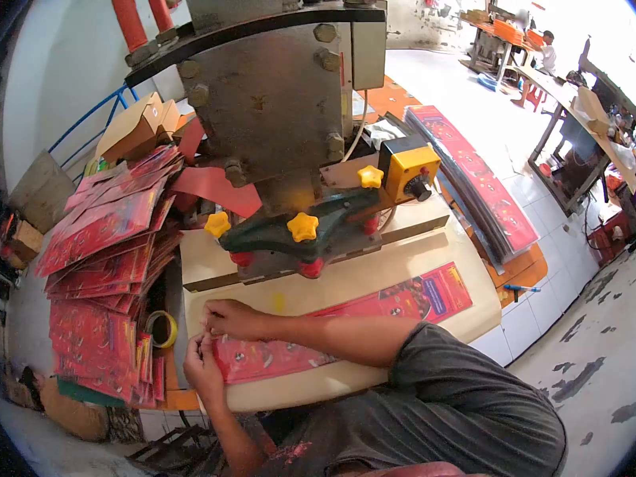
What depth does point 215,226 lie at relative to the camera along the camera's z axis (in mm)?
307

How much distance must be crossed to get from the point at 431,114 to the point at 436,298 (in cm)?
58.3

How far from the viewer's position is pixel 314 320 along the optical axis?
40.2 cm

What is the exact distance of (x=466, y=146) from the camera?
585 millimetres

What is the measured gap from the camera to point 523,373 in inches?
29.75

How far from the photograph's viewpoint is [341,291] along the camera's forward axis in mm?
492

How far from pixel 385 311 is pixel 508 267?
33.7 centimetres

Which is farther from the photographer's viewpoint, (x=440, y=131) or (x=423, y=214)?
(x=440, y=131)

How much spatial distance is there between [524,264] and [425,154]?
43.7 cm

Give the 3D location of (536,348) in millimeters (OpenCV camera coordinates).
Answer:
(1352, 701, 938)

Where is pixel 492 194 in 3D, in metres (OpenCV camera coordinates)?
(0.442, -0.110, 0.496)

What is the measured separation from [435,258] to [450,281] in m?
0.061

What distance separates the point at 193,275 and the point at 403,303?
47.2cm

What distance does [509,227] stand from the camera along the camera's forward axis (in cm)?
44.3

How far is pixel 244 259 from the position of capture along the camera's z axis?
15.35 inches

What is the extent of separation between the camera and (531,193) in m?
1.613

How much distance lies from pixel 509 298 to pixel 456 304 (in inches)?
6.42

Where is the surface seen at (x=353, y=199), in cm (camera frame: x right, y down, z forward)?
(5.3, -5.7, 35.5)

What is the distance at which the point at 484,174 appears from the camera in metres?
0.529
